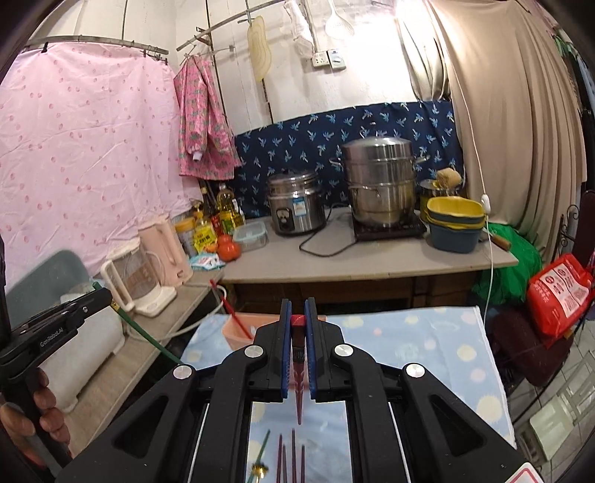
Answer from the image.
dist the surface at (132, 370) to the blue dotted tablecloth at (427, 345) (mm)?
approx 688mm
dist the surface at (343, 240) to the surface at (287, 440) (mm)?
approx 730mm
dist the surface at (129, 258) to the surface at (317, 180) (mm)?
approx 791mm
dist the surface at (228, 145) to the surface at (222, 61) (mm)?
approx 626mm
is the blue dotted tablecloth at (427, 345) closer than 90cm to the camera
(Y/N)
Y
